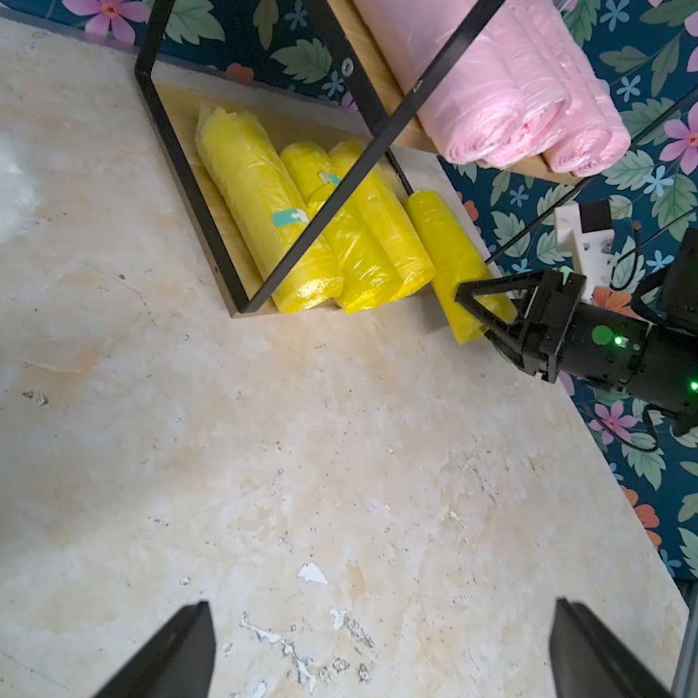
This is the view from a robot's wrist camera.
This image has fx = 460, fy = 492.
how far is the yellow roll near column 461, row 266 away from the gripper tips
(Unit: centimeters) Leave out the unit. 34.1
